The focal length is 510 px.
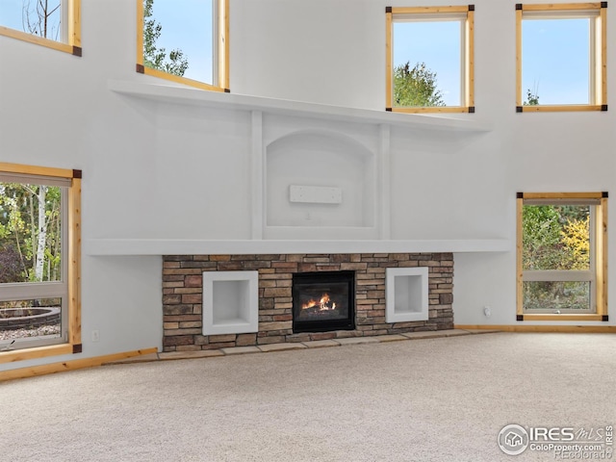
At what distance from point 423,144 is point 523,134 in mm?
1499

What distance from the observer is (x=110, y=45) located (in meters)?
5.55

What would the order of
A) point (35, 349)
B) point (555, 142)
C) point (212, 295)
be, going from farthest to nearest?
1. point (555, 142)
2. point (212, 295)
3. point (35, 349)

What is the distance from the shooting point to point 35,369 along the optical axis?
500cm

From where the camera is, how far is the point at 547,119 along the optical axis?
748cm

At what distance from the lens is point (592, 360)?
564 centimetres

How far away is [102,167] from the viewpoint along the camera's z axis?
5.49 m

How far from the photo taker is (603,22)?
24.2ft

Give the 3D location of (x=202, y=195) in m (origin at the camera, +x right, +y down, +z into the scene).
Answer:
(-1.28, -0.43, 6.17)

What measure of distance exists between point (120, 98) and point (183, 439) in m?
3.82

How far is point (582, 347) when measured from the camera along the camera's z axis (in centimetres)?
630

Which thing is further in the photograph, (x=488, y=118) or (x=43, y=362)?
(x=488, y=118)

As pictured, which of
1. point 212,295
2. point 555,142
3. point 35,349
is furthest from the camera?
point 555,142

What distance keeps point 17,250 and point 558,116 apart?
285 inches

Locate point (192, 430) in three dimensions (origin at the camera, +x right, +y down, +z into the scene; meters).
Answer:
(-0.80, 1.37, 3.50)

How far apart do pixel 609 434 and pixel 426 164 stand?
15.2 feet

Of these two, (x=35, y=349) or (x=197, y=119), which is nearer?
(x=35, y=349)

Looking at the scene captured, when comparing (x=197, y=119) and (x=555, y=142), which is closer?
(x=197, y=119)

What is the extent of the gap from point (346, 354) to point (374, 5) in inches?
194

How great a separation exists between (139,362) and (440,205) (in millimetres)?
4608

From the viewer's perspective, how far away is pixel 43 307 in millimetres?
5207

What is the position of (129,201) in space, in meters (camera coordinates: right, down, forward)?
(-1.99, -0.33, 5.68)

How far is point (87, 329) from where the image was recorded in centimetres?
536
